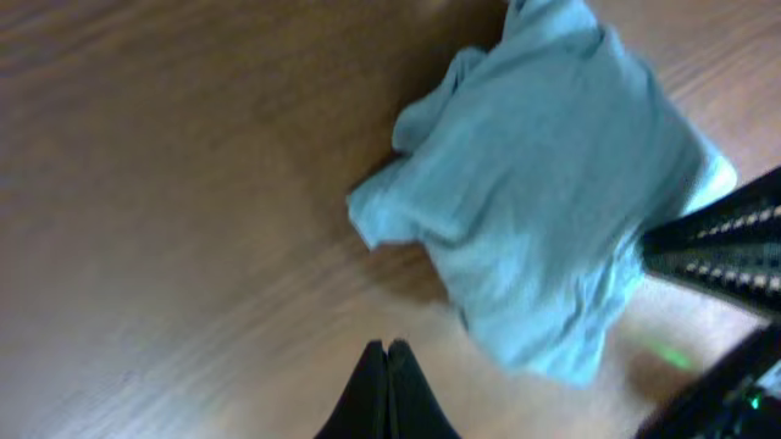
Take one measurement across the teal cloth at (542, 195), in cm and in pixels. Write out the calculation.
True size ≈ 15.4 cm
Edge pixels: (449, 297), (652, 77)
Size in pixels = √((652 - 449)² + (297 - 77)²) = 299 px
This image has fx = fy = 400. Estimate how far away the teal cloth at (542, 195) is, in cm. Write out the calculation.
Distance from the camera = focal length × true size / size in pixels = 400 × 15.4 / 299 = 20.6 cm
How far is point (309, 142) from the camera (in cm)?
20.2
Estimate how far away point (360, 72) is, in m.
0.202
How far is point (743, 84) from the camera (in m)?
0.316
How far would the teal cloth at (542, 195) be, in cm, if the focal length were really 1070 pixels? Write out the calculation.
Distance from the camera = focal length × true size / size in pixels = 1070 × 15.4 / 299 = 55.1 cm
